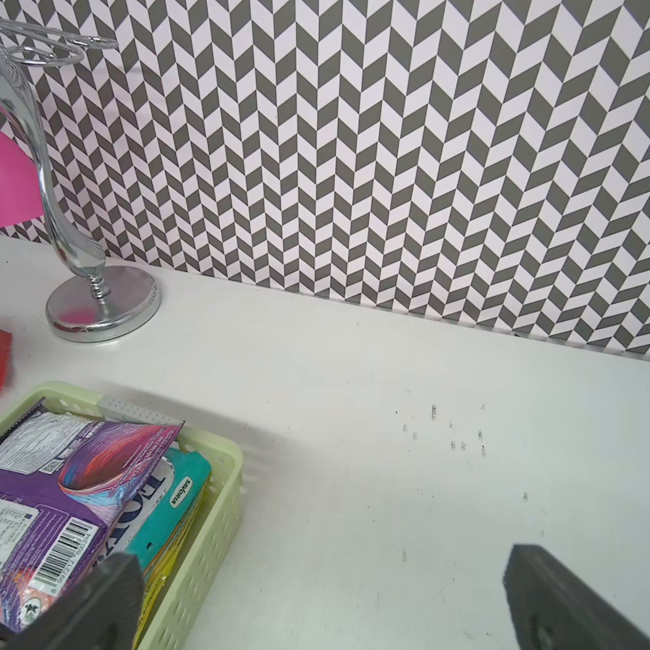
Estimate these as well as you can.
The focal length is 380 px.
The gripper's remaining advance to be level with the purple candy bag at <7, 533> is 11 cm.
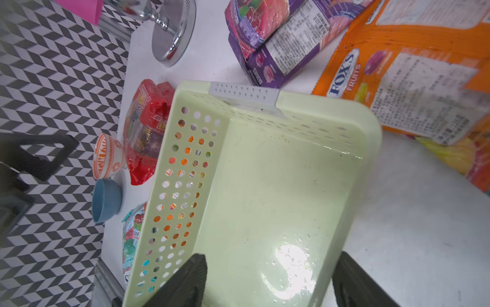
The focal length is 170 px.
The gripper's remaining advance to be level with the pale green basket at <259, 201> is 11 cm.
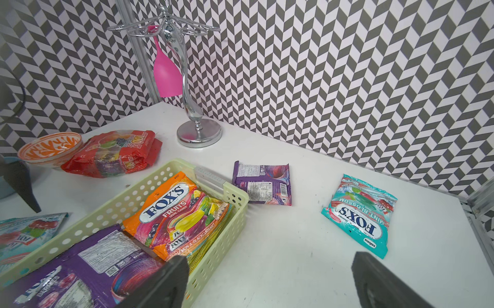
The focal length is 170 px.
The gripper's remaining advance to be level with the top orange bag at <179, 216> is 19 cm.
